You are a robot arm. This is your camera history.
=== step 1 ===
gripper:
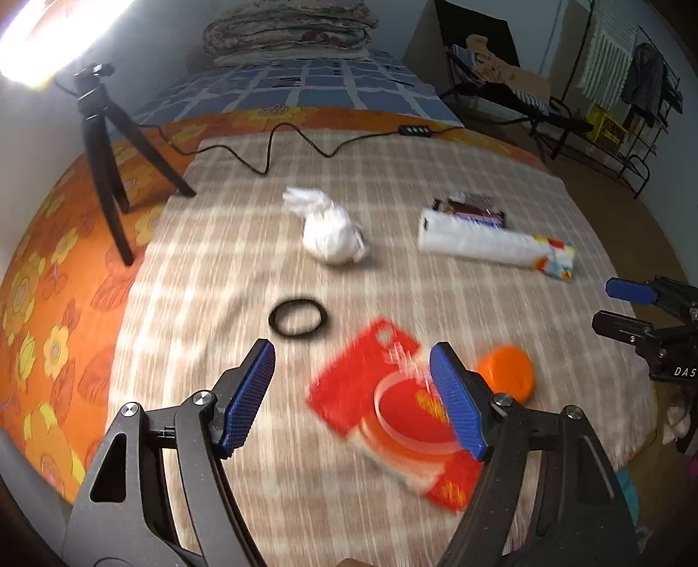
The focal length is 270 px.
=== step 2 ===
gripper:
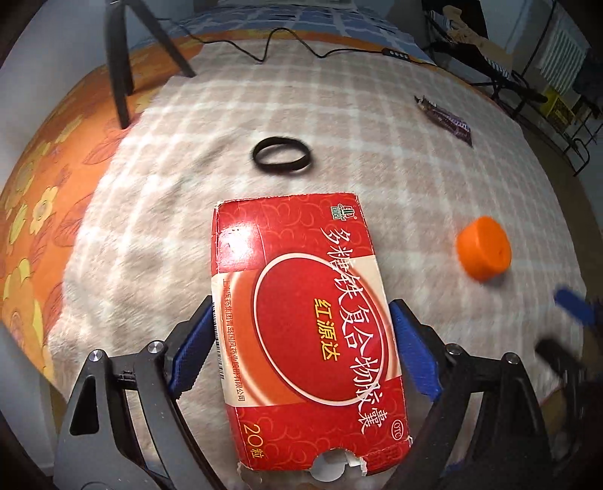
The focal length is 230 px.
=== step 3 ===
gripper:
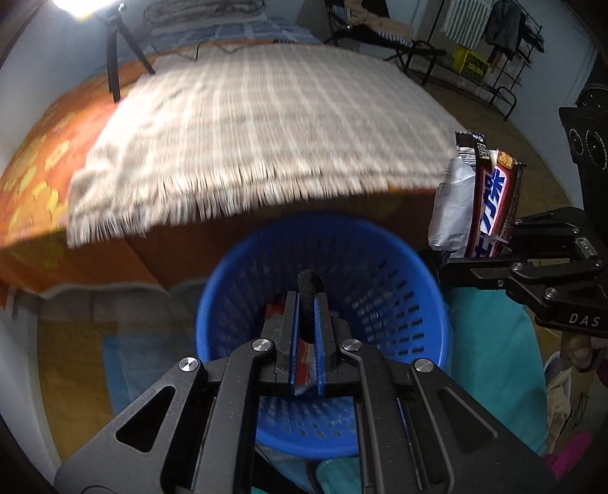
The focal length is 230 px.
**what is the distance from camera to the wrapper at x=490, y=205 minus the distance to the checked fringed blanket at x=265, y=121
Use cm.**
approximately -15.2 cm

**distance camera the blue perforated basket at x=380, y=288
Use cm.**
approximately 30.9 cm

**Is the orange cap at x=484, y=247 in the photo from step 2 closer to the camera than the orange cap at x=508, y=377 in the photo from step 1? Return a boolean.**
true

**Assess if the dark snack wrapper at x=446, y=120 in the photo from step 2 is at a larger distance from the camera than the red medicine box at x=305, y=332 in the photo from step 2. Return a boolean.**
true

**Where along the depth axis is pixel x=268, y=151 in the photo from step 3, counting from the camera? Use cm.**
approximately 21.9 cm

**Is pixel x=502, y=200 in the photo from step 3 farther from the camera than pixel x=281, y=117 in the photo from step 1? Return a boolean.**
false

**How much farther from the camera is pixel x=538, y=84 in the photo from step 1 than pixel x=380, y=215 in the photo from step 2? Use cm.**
70.8 cm

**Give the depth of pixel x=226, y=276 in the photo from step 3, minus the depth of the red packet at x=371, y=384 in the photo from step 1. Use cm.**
5.7 cm

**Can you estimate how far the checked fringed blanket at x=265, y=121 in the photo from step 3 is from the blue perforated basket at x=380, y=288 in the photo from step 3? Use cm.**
approximately 26.2 cm

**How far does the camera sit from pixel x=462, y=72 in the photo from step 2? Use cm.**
approximately 112.5 cm

